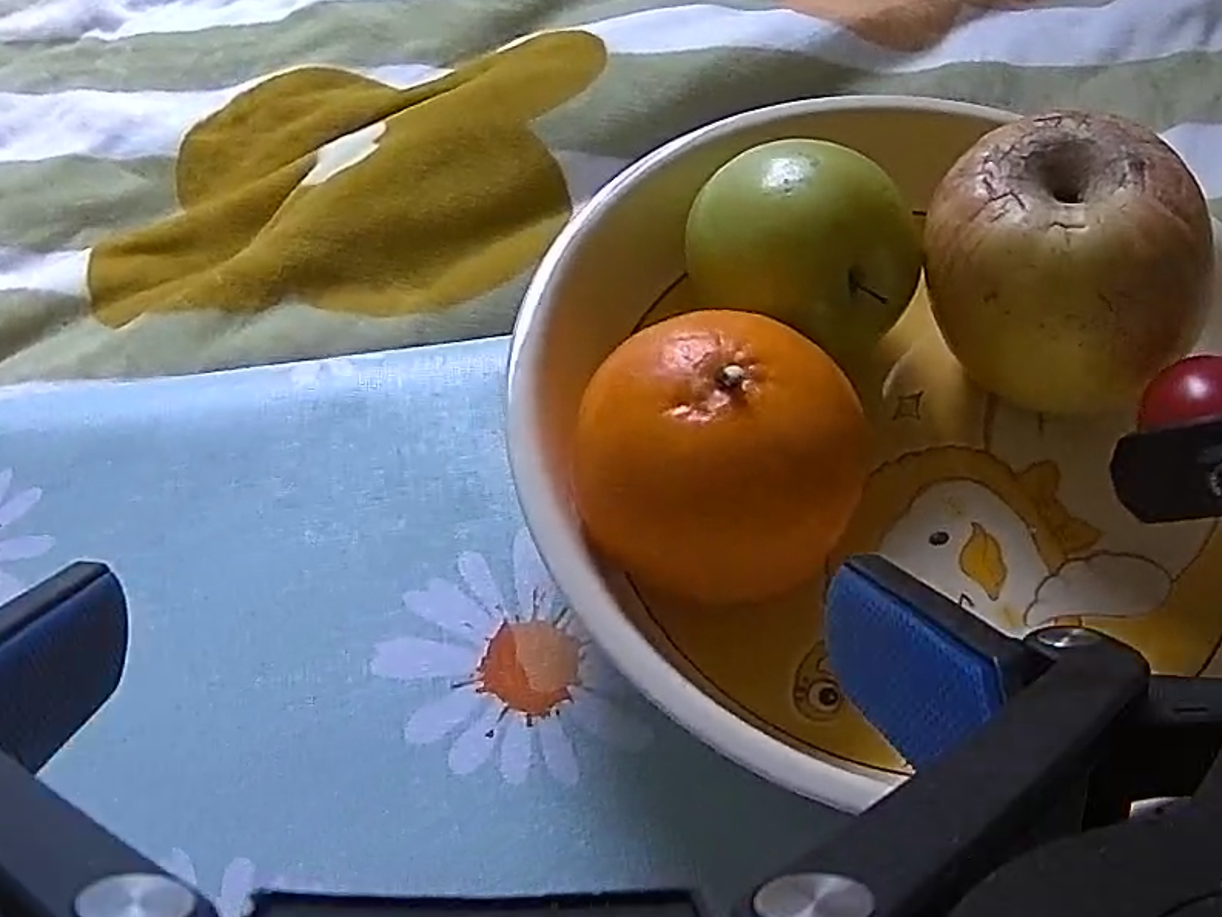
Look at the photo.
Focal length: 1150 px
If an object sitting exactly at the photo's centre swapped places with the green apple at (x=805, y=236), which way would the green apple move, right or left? left
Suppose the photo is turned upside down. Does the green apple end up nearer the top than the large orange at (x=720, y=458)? no
